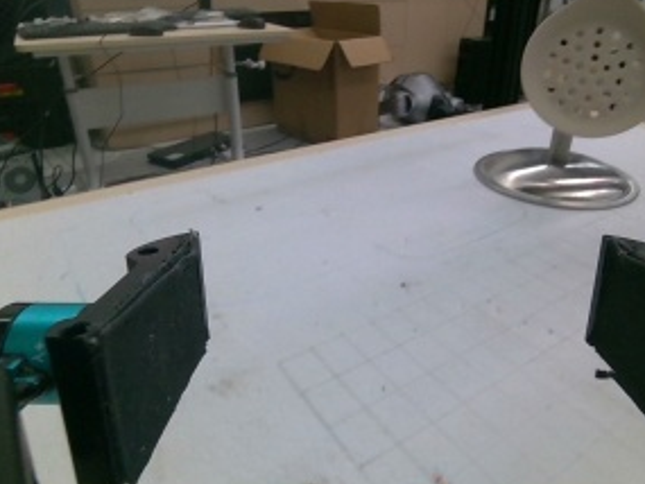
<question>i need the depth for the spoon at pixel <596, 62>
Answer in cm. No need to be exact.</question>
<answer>40 cm.</answer>
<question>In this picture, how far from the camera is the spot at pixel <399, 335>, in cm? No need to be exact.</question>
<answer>Depth: 27 cm.</answer>
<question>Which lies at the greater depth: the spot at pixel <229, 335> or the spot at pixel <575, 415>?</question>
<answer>The spot at pixel <229, 335>.</answer>
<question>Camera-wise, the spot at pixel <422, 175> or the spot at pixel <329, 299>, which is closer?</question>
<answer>The spot at pixel <329, 299> sits closer.</answer>
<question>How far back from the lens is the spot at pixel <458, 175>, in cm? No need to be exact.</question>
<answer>The camera is 47 cm from the spot at pixel <458, 175>.</answer>
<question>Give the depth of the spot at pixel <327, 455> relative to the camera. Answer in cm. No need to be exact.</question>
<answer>It's 20 cm away.</answer>
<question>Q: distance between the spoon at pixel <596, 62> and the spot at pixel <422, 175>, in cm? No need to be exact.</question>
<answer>Around 18 cm, point to point.</answer>
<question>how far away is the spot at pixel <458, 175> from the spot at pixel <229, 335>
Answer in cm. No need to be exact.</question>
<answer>30 cm or so.</answer>
